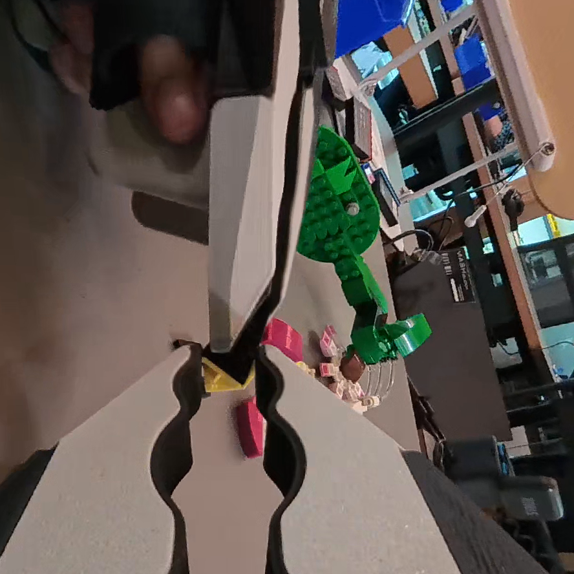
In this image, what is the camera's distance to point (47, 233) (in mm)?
180

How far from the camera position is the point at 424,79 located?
853mm

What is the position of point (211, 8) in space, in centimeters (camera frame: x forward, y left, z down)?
(15.4, 2.2, -6.9)

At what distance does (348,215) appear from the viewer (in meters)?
0.340

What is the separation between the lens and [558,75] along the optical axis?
0.589m

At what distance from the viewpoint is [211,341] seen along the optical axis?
0.146m

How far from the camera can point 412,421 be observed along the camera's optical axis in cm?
49.8

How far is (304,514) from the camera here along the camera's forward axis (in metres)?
0.077

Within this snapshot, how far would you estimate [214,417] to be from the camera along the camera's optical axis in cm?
22.2

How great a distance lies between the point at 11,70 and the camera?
0.646 ft
